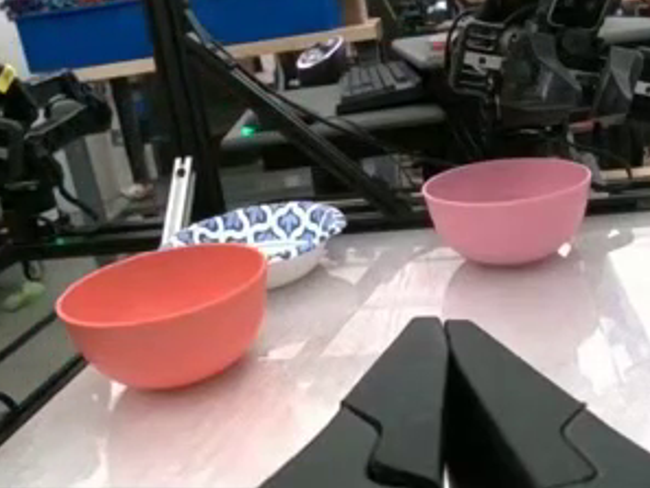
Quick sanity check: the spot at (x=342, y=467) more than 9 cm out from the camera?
no

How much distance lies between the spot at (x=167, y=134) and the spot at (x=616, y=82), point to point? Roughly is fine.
That's roughly 47 cm.

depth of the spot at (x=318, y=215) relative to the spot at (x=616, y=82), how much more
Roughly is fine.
About 18 cm.

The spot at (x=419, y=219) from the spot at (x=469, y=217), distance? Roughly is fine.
20 cm or so.

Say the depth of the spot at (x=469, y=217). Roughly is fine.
That's 61 cm.

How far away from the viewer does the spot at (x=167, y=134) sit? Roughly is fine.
Close to 78 cm.

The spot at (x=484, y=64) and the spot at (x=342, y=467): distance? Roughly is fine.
My estimate is 54 cm.

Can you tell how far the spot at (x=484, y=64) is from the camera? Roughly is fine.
The camera is 56 cm from the spot at (x=484, y=64).

